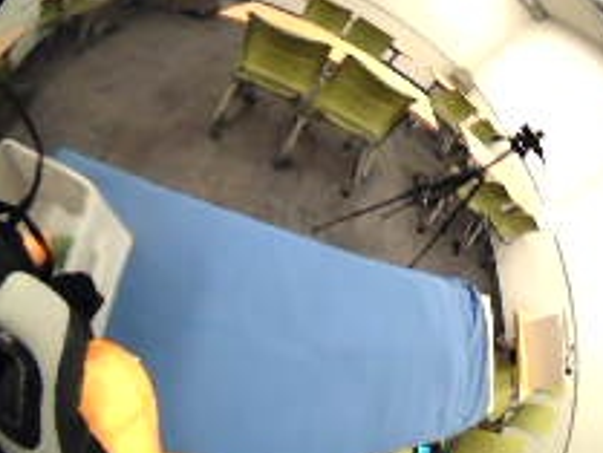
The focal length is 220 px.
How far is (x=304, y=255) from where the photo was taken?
0.436 meters

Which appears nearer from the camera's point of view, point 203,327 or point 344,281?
point 203,327

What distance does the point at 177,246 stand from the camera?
1.192 ft

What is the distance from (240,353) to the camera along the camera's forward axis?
31.7cm

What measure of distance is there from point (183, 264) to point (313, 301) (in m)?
0.247

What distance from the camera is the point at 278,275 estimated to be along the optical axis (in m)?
0.401

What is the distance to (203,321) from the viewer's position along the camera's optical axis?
32.1 cm

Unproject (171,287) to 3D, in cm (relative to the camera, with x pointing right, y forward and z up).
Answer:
(-22.1, 32.9, -9.5)

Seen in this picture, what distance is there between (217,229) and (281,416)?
35.6 centimetres

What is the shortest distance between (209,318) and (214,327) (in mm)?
17

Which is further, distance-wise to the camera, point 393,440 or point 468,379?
point 468,379

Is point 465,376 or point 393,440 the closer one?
point 393,440

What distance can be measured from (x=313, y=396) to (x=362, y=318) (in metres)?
0.185

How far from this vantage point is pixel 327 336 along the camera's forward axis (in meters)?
0.377

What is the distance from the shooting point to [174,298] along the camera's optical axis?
0.322 m

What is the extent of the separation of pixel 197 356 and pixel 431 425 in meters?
0.559

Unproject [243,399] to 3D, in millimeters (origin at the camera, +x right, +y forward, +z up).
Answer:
(-103, 282, -275)

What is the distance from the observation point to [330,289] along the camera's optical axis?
422 millimetres

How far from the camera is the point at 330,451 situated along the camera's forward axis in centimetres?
26.8

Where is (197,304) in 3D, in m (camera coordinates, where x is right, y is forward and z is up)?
(-0.175, 0.331, -0.124)

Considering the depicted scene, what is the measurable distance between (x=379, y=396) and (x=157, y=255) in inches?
20.10
